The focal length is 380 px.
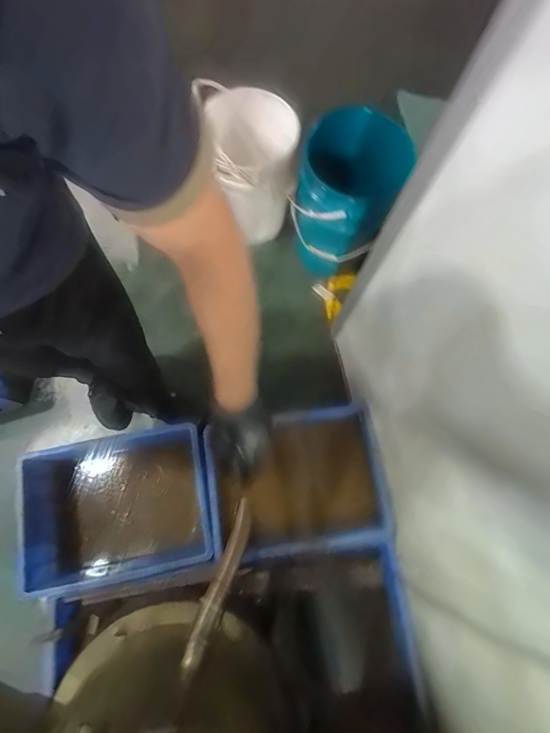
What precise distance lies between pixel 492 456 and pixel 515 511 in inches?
3.22

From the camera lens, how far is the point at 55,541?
104.3cm

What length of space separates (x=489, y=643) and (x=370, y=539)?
34.4 cm

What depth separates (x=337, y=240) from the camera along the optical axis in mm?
1147

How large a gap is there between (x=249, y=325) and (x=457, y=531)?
23.78 inches

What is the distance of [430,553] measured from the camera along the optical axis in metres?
0.820

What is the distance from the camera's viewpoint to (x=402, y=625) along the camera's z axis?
0.982 m

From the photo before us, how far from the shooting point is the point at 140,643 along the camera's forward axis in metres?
0.821

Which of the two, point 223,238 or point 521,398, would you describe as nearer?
point 223,238

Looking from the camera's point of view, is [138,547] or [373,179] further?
[138,547]

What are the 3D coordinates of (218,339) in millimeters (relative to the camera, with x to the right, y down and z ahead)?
(-63, -31, 421)

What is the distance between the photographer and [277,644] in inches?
36.98

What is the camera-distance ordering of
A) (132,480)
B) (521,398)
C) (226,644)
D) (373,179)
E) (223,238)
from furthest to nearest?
(132,480) > (373,179) > (226,644) > (521,398) > (223,238)

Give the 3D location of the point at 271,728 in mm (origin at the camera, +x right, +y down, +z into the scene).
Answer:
(-7, 712, 741)

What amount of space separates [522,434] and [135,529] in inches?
41.62

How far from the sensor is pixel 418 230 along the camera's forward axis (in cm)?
107.9

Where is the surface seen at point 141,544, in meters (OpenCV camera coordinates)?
(-0.394, 0.525, 1.109)

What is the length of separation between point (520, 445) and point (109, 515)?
1091mm

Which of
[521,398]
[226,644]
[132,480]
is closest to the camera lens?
[521,398]

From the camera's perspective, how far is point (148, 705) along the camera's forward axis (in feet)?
2.191

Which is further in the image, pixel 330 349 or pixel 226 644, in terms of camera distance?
pixel 330 349

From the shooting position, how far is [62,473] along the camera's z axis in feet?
3.790

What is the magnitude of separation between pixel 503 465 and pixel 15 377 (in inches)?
51.21
